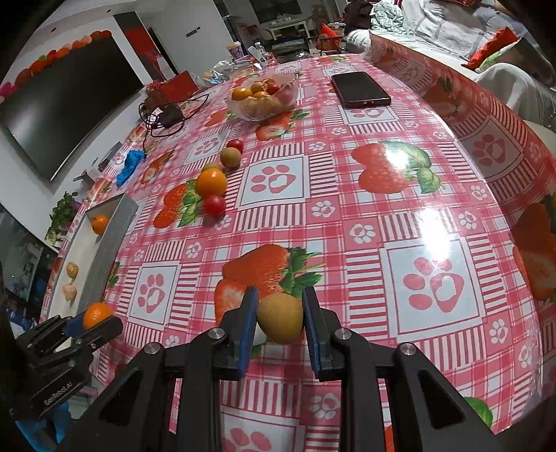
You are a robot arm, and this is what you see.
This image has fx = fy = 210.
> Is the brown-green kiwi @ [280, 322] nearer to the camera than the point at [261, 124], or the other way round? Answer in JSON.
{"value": "brown-green kiwi @ [280, 322]"}
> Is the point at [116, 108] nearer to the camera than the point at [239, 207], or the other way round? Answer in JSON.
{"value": "point at [239, 207]"}
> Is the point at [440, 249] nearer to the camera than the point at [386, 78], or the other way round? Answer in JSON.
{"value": "point at [440, 249]"}
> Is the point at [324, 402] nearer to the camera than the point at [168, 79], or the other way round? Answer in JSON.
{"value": "point at [324, 402]"}
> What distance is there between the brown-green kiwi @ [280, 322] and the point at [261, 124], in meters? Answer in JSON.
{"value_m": 0.289}
